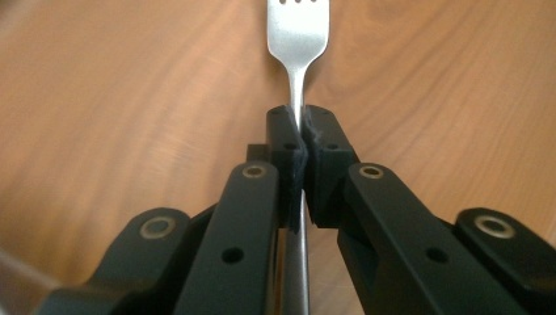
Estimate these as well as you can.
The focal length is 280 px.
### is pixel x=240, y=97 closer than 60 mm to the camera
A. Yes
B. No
B. No

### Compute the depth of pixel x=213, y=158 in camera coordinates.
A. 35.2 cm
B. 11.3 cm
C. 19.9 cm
B. 11.3 cm

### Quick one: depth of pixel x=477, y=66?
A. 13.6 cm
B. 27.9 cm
A. 13.6 cm

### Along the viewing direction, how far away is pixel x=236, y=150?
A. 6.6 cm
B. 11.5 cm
B. 11.5 cm

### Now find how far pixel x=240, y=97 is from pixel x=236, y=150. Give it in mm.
22 mm

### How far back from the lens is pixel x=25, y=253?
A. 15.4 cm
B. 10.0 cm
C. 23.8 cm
B. 10.0 cm

